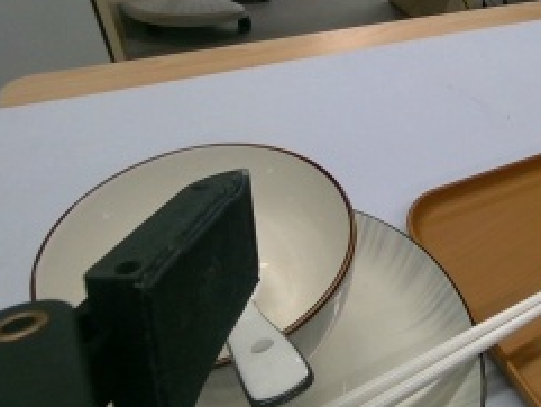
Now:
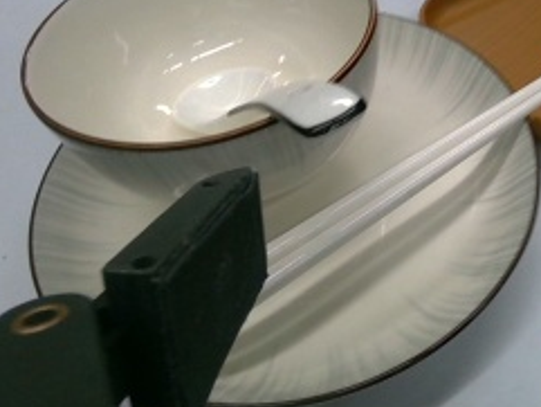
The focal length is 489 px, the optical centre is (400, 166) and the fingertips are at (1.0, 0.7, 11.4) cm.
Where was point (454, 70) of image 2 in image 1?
[426, 284]
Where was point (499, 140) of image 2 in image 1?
[449, 376]
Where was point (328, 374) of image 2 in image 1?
out of view
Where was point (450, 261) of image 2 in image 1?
out of view
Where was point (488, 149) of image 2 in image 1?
[438, 382]
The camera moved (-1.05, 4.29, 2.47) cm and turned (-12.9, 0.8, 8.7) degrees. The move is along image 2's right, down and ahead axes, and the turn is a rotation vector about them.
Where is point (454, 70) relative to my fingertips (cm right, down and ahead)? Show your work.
Match in image 1: (426, 284)
Lens distortion: small
With the camera's turn undone = (426, 284) rotated by (12.9, -0.8, -8.7) degrees = (427, 167)
Shift in y = 167 − 70 = 97 px
Pixels from centre = 167 − 166 = 1 px
Depth = (focal length × move down − pixels from centre × move ahead) ÷ shift = (489 × 4.29 − 1 × 2.47) ÷ 97 = (2097.81 − 2.47) ÷ 97 = 2095.34 ÷ 97 = 21.6 cm
Right of the camera = (x − centre x) × depth ÷ focal length = (454 − 400) × 21.6 ÷ 489 = 2.4 cm
Down from the camera = (y − centre y) × depth ÷ focal length = (70 − 166) × 21.6 ÷ 489 = -4.2 cm
Offset = (right, down, depth) − fingertips = (2.4, -4.2, 21.6) − (1.0, 0.7, 11.4) = (1.4, -4.9, 10.2) cm
Would closing now pinch that exact spot? no
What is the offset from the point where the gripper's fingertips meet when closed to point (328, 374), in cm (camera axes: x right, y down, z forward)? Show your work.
Match in image 1: out of view, so can't triangulate
Estimated depth ≈ 14.2 cm
Right of the camera = (x − centre x) × depth ÷ focal length = (328 − 400) × 14.2 ÷ 489 = -2.1 cm
Down from the camera = (y − centre y) × depth ÷ focal length = (374 − 166) × 14.2 ÷ 489 = 6.0 cm
Offset = (right, down, depth) − fingertips = (-2.1, 6.0, 14.2) − (1.0, 0.7, 11.4) = (-3.1, 5.3, 2.8) cm
Would closing now pinch that exact spot? no
